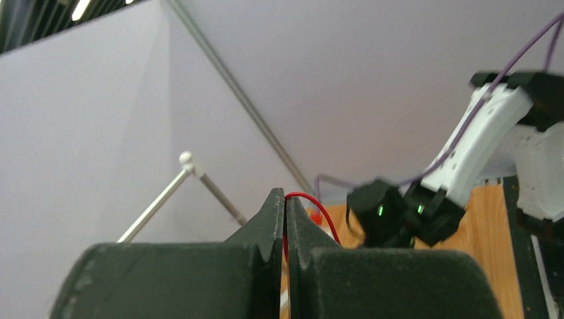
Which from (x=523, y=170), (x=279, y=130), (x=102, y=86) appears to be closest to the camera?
(x=523, y=170)

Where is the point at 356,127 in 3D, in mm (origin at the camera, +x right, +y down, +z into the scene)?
(235, -119, 969)

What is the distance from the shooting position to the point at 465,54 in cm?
70.4

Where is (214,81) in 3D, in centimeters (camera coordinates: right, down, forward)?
(-25.2, -28.1, 99.5)

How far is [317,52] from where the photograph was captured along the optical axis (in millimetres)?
849

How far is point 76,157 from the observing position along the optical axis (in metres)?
0.648

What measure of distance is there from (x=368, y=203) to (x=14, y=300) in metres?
0.669

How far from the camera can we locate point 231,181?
0.972 m

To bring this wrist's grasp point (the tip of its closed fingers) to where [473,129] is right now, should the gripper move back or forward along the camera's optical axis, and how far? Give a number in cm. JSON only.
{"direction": "forward", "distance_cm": 26.7}

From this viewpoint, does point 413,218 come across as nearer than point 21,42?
Yes

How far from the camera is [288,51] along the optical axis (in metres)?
0.883

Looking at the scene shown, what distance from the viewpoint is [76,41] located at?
2.257ft

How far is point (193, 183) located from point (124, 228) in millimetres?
225

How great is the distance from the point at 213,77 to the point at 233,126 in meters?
0.183

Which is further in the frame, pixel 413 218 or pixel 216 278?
pixel 413 218

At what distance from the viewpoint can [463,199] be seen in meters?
0.414

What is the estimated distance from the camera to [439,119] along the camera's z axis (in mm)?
839

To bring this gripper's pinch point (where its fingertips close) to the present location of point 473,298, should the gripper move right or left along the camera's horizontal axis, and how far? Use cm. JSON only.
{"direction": "right", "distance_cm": 2.1}

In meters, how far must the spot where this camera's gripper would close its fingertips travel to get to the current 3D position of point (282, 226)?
0.051

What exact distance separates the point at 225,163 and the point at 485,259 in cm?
76.9

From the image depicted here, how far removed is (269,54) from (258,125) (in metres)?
0.286

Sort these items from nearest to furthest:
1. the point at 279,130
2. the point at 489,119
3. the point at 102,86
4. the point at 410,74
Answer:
the point at 489,119
the point at 102,86
the point at 410,74
the point at 279,130

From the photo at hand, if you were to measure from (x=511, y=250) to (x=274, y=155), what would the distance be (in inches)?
31.22

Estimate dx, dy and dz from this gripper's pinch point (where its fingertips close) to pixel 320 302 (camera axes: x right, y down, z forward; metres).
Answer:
(0.005, -0.002, -0.116)

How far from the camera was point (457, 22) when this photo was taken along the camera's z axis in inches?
26.28

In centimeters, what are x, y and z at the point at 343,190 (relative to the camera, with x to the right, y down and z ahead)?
(23.4, 11.6, 119.3)
